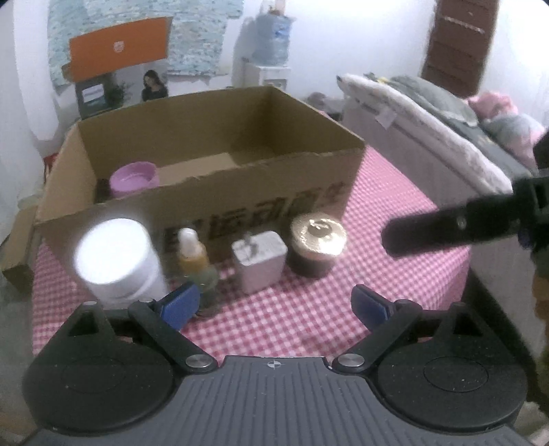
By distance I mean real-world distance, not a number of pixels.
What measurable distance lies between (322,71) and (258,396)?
2.224 metres

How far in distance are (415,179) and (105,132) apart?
0.708 metres

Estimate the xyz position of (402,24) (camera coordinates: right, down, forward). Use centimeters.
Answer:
(120.7, -195.6, 167.1)

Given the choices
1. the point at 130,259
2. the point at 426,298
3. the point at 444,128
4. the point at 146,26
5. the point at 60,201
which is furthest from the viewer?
the point at 146,26

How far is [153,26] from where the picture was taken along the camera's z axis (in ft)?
2.302

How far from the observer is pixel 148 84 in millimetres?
886

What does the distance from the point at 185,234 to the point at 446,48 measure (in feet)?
10.088

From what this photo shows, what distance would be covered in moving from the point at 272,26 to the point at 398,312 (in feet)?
5.760

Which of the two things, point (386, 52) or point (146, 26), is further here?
point (386, 52)

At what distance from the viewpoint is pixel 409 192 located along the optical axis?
1.245 feet

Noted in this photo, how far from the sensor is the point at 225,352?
0.192 m

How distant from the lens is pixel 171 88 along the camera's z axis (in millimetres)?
1433

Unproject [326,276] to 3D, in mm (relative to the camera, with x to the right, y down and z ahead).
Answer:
(50, 49, 256)

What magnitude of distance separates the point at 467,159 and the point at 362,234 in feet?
1.361

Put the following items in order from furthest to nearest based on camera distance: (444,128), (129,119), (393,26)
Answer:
(393,26), (444,128), (129,119)

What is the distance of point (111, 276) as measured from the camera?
11.6cm

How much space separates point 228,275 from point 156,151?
222 millimetres

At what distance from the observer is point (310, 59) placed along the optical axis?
168.5 cm

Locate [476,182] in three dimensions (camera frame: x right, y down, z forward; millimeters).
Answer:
(466, -105, 464)

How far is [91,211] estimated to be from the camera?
14.0 centimetres

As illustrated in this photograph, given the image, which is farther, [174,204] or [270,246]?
[270,246]

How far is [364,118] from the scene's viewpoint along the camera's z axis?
0.725m

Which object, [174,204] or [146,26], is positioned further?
[146,26]
